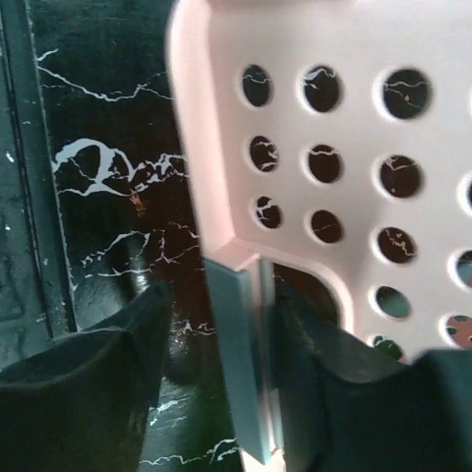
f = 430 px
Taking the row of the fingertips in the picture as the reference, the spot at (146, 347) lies below it.
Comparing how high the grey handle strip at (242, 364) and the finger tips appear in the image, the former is lower.
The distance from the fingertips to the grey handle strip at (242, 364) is 3.1cm.
